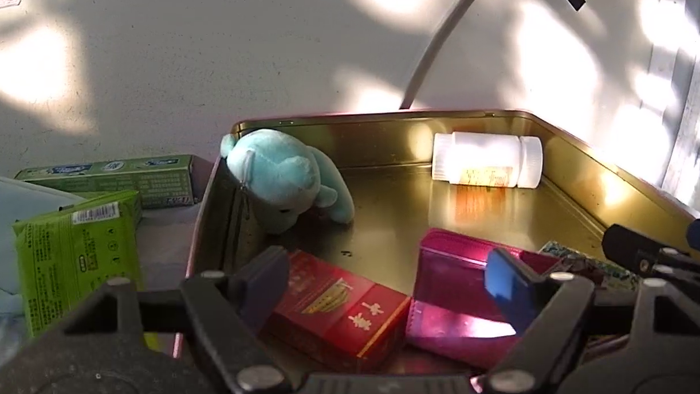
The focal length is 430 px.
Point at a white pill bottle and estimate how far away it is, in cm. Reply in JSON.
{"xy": [499, 160], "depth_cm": 39.0}
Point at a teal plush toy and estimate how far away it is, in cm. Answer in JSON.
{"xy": [286, 176], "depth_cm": 27.7}
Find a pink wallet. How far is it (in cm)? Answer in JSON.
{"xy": [454, 318], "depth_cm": 21.0}
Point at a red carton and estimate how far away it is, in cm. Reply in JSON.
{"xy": [346, 321], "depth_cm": 21.5}
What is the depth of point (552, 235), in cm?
33.9
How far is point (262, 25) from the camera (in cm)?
35.2
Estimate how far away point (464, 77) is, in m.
0.43
